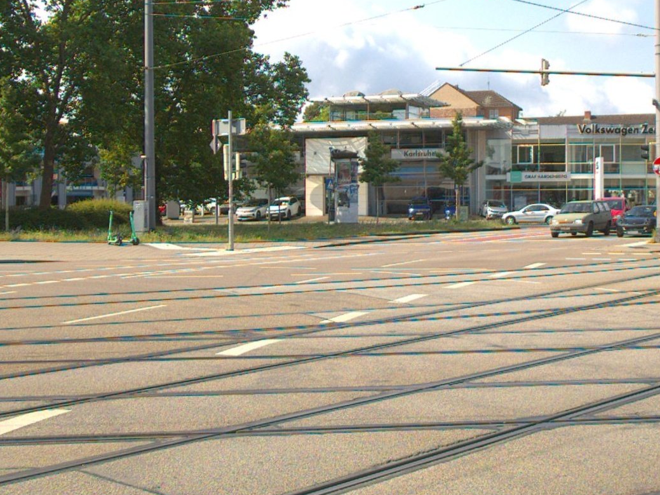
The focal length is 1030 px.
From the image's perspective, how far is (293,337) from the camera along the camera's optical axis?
38.7 ft

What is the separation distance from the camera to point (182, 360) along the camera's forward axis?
33.0 feet

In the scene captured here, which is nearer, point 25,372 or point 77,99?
point 25,372

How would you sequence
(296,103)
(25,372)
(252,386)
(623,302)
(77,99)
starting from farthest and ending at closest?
1. (296,103)
2. (77,99)
3. (623,302)
4. (25,372)
5. (252,386)

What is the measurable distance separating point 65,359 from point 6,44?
129 ft

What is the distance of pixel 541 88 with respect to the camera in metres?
36.5

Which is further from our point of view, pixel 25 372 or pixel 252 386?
pixel 25 372

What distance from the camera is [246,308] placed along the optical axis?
1518 cm

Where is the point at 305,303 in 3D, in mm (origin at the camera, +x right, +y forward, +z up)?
(-380, 15809, -815)

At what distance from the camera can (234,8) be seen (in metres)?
60.0

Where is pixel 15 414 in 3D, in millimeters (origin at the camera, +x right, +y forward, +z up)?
(-2354, 7776, -1190)

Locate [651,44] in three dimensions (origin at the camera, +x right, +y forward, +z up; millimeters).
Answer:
(10778, 33979, 6481)

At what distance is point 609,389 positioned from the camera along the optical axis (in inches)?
333

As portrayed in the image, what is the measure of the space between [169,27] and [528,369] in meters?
49.6

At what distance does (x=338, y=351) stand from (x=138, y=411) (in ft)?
11.0

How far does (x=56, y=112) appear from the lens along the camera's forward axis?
5507 centimetres

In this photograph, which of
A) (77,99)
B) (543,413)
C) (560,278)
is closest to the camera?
(543,413)

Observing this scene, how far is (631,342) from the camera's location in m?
11.0

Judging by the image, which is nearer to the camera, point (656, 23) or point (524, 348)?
point (524, 348)

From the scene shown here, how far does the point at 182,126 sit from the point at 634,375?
4862 cm

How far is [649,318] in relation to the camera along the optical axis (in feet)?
43.4

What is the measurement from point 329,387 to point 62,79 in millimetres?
49082

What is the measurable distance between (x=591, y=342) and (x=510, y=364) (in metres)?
1.96
